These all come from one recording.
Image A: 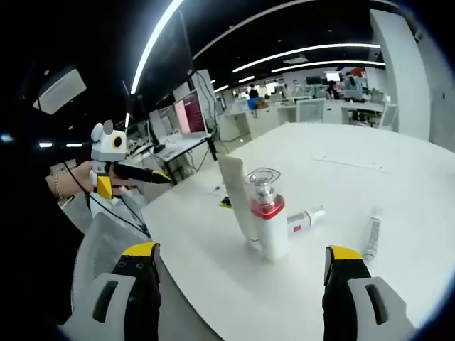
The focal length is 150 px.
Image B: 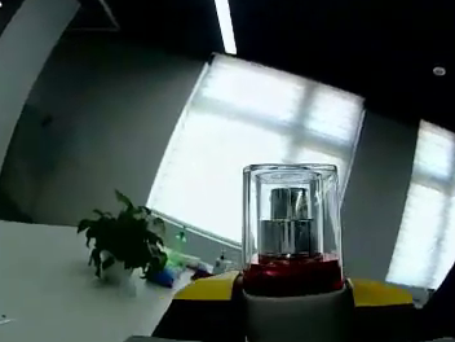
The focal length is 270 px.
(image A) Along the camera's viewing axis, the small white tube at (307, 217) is 26.2 cm out.
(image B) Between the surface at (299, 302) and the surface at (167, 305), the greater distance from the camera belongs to the surface at (167, 305).
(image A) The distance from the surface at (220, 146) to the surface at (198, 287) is 367.8 cm.
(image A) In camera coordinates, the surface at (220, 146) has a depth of 374.4 cm.
